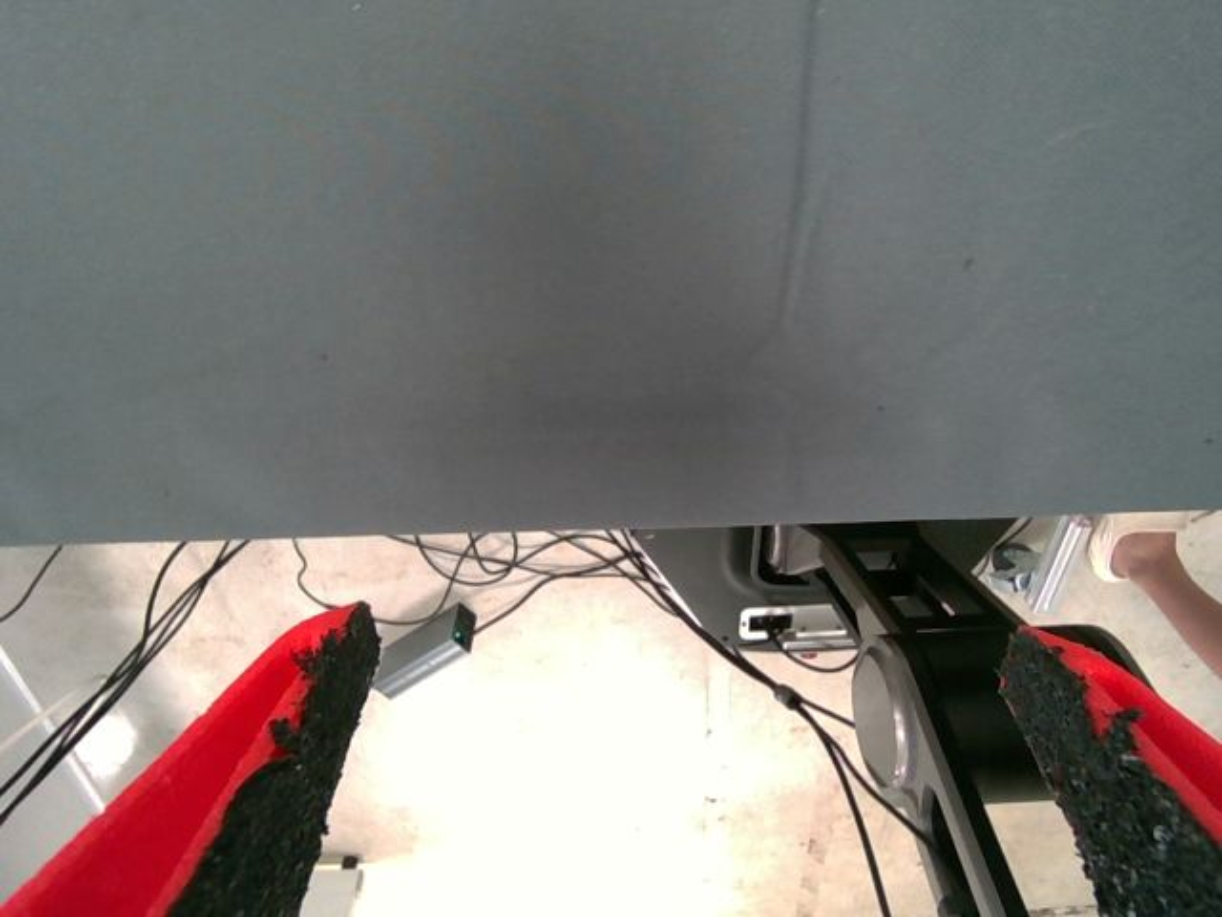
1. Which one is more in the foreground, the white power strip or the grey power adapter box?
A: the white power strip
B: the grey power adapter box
A
